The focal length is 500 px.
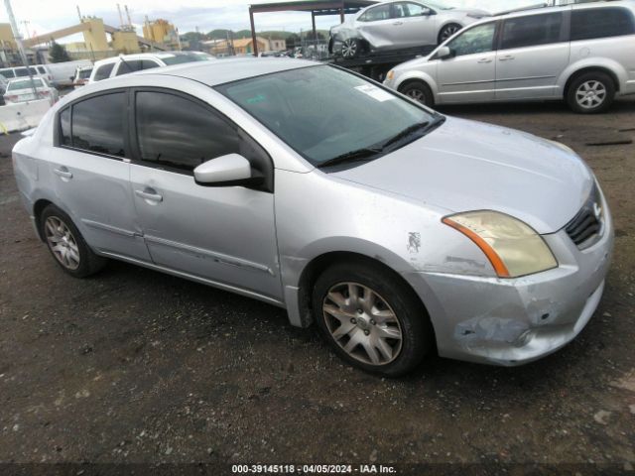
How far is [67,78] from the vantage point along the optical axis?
113ft

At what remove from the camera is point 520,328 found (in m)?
2.11

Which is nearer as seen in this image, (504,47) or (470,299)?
(470,299)

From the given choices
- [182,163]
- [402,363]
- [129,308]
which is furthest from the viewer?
[129,308]

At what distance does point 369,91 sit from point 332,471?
2.44 meters

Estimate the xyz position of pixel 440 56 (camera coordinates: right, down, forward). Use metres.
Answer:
(2.16, -3.21, 8.75)

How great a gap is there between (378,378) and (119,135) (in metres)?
2.26

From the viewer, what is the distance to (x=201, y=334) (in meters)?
3.15

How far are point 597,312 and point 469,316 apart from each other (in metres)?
1.15

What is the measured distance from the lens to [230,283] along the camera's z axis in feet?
9.77

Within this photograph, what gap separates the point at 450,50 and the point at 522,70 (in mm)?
1313

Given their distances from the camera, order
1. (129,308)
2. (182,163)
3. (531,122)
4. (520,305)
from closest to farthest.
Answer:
1. (520,305)
2. (182,163)
3. (129,308)
4. (531,122)

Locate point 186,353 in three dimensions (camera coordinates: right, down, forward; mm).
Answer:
(-787, 692, 2973)

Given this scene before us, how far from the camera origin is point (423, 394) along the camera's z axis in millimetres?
2432

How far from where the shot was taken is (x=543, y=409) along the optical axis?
88.5 inches

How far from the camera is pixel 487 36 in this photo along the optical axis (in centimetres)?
836

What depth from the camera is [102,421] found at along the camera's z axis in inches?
98.9

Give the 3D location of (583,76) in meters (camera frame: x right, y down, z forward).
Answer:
(4.11, -2.49, 7.66)

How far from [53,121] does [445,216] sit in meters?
3.20

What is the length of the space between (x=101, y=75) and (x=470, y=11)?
8304 millimetres

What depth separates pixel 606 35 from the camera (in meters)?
7.55

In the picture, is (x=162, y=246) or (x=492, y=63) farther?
(x=492, y=63)

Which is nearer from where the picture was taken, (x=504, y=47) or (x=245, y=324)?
(x=245, y=324)
